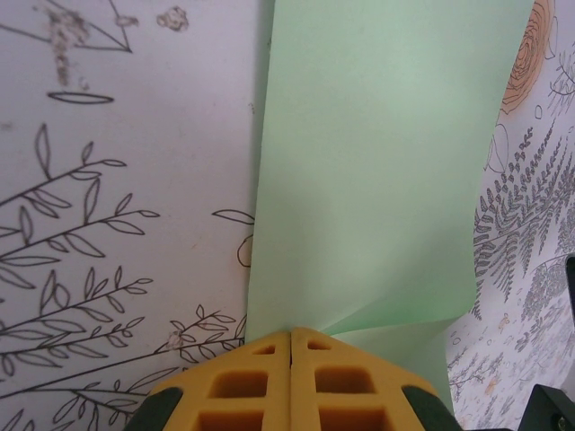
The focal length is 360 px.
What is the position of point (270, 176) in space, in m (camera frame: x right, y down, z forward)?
(-0.003, -0.008, 0.072)

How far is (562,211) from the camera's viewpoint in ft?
0.683

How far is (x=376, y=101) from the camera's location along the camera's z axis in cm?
8.3

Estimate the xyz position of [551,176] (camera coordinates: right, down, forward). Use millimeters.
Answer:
(135, -20, 176)

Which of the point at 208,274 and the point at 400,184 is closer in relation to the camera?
the point at 208,274

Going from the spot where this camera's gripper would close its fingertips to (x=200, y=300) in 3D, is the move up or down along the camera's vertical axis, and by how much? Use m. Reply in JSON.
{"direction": "up", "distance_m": 0.017}

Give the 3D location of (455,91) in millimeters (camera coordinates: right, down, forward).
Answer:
(49, -36, 100)

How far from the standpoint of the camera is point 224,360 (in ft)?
0.243

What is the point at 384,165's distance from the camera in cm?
9.2

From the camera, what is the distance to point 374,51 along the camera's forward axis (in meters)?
0.077

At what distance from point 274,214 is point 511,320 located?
21.6 centimetres

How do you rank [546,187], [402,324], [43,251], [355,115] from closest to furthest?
[43,251]
[355,115]
[402,324]
[546,187]

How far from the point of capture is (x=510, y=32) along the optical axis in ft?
0.355

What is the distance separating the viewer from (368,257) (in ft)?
0.332

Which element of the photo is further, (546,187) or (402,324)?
(546,187)

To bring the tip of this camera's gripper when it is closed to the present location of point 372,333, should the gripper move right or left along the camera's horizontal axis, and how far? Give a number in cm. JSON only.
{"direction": "right", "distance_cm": 2.8}

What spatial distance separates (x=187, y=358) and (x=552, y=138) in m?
0.179

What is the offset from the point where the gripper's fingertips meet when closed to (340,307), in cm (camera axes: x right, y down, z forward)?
(1.5, -0.8, 0.8)

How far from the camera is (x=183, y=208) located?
0.210 feet

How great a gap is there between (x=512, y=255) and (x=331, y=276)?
0.445 feet

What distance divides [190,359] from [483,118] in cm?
11.3

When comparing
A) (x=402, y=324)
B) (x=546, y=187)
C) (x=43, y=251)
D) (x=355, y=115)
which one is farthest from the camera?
(x=546, y=187)

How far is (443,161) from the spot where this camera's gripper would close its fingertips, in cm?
7.2

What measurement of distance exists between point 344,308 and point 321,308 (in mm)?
10

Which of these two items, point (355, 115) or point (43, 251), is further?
point (355, 115)

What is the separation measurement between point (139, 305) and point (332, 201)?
4.8cm

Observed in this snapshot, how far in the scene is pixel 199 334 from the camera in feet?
0.249
